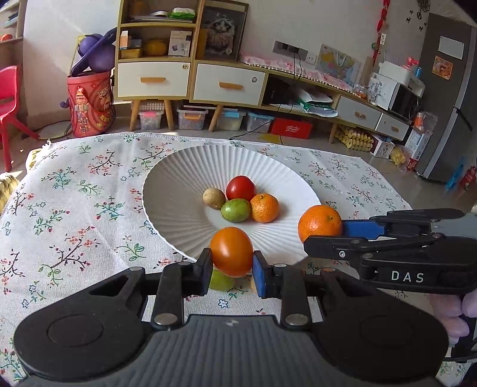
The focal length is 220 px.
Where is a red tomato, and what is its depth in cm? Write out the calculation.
Pixel: (241, 187)
Edge pixels: (226, 187), (255, 189)
Span in pixels = sqrt((255 - 226)^2 + (189 - 187)^2) = 29 px
True span ≈ 3.5 cm
Depth = focal length * true span / span in pixels = 220 * 3.5 / 29 = 26.6 cm
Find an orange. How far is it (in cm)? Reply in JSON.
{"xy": [318, 219], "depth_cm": 17.1}
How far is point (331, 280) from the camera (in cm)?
8.2
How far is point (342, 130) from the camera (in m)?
1.439
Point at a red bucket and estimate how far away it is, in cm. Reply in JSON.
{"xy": [90, 93], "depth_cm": 82.9}
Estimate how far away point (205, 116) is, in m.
1.162
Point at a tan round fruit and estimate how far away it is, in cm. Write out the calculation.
Pixel: (214, 198)
Edge pixels: (205, 191), (223, 204)
Span in pixels = sqrt((223 - 205)^2 + (204 - 191)^2) = 22 px
True span ≈ 2.6 cm
Depth = focal length * true span / span in pixels = 220 * 2.6 / 22 = 26.0 cm
